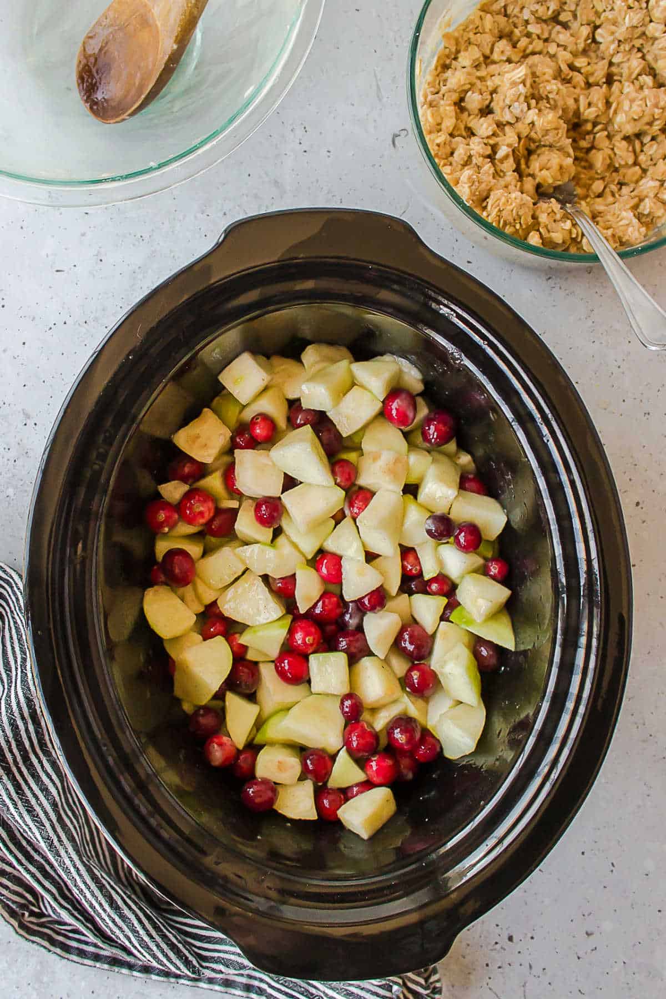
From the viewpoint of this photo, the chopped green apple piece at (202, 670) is 53 centimeters away.
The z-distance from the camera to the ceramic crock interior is 52 centimeters.
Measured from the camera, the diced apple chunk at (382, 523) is 53 centimeters away.
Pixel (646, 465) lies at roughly 60 centimeters from the camera.
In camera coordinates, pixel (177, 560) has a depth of 53 centimeters.
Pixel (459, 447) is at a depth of 55 centimeters.
